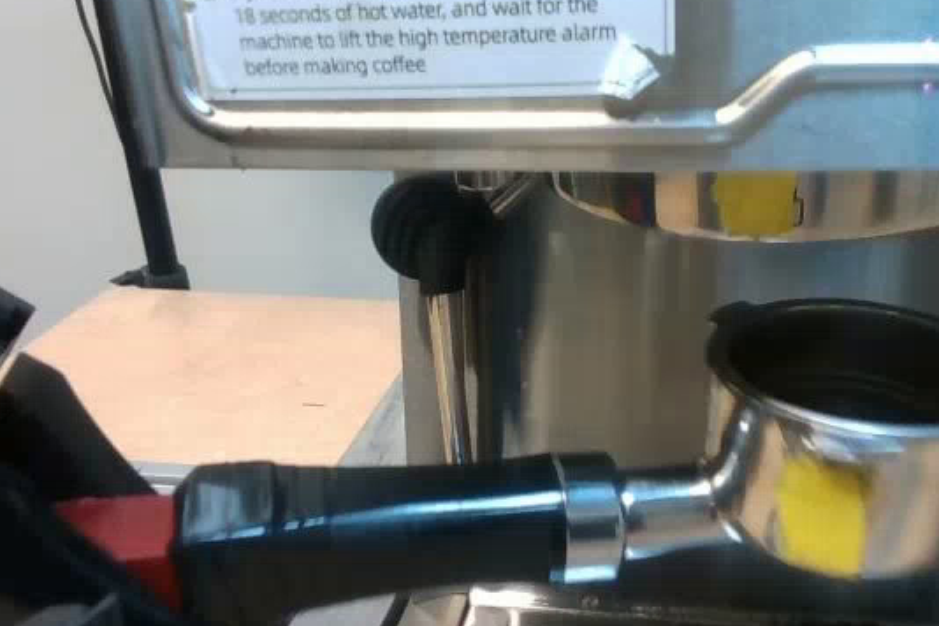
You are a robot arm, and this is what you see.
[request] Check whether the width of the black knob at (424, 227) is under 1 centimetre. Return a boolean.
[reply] false
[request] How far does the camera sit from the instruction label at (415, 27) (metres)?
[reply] 0.149 metres
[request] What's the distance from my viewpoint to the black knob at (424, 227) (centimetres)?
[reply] 27.5 centimetres
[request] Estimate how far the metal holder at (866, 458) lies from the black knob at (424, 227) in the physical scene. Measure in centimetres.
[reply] 13.4 centimetres
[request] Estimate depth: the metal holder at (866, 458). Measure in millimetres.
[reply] 189 millimetres
